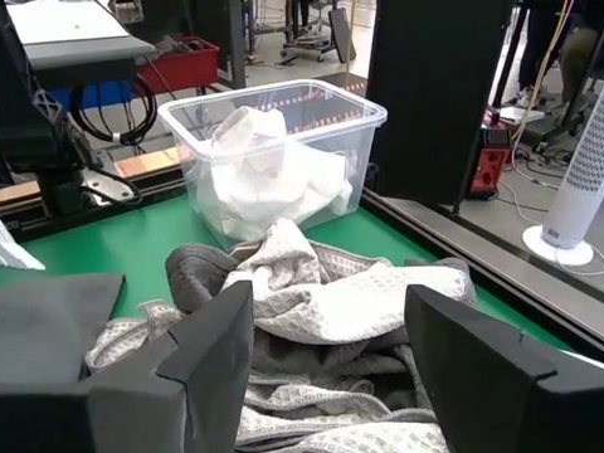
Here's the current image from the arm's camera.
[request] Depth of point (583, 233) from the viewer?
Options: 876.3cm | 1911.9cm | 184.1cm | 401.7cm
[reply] 184.1cm
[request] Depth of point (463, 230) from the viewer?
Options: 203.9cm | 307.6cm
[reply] 203.9cm
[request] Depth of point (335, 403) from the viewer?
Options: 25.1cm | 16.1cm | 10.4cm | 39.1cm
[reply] 25.1cm
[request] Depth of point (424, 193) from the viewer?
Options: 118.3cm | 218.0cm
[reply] 218.0cm
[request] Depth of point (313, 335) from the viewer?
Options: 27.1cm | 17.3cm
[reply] 27.1cm
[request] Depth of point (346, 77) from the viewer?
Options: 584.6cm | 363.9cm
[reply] 363.9cm
